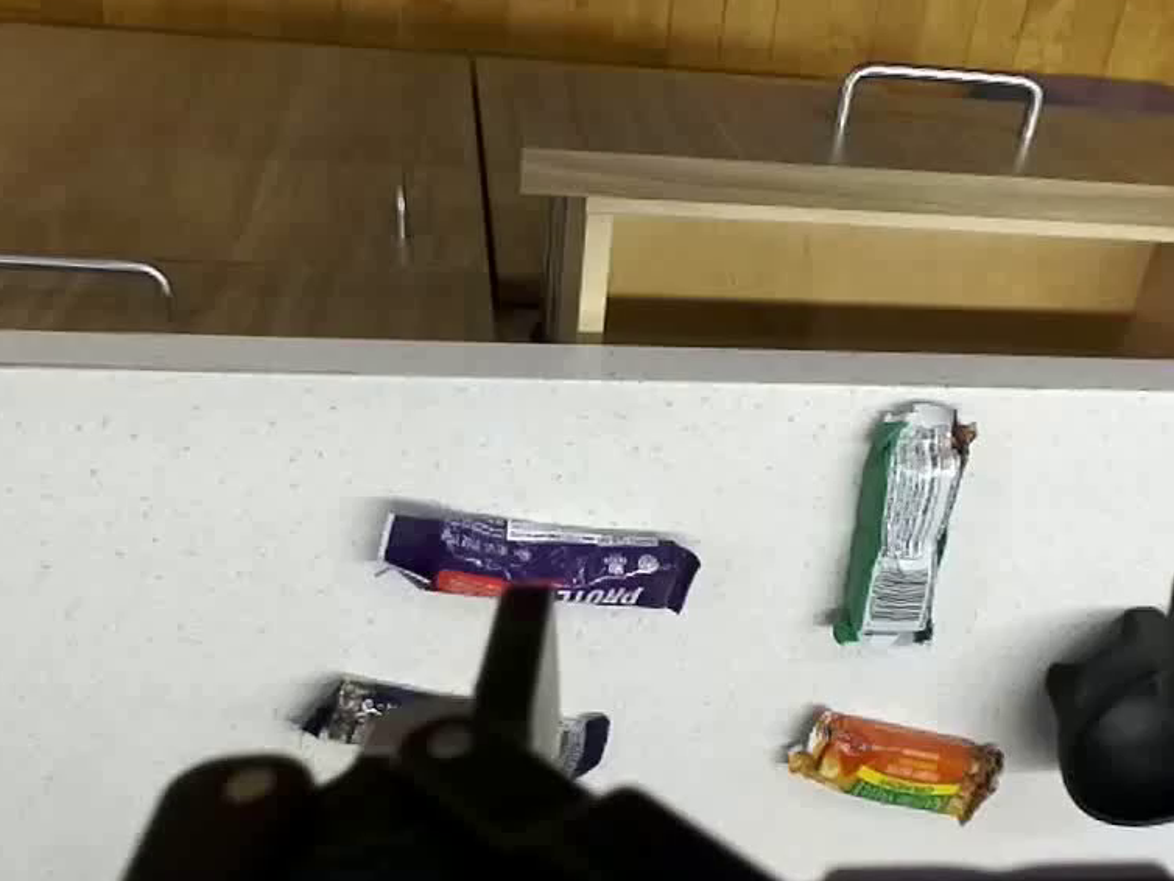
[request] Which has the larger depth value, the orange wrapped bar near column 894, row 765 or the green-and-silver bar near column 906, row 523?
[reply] orange wrapped bar
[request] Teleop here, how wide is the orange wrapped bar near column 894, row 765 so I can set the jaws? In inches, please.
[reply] 1.8
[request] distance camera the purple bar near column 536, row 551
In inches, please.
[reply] 20.5
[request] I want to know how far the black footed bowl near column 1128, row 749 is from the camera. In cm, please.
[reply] 60.4
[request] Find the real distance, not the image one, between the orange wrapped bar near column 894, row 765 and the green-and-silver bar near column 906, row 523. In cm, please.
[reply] 16.7
